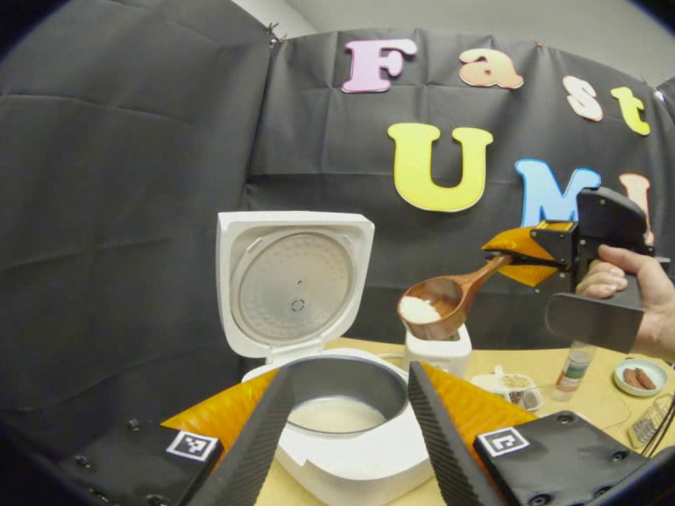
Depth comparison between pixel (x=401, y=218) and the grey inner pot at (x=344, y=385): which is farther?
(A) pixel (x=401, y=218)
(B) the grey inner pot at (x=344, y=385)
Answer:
(A)
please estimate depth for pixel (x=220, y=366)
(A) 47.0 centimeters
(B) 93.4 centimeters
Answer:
(B)
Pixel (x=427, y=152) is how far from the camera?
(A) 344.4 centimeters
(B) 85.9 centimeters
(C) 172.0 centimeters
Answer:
(B)
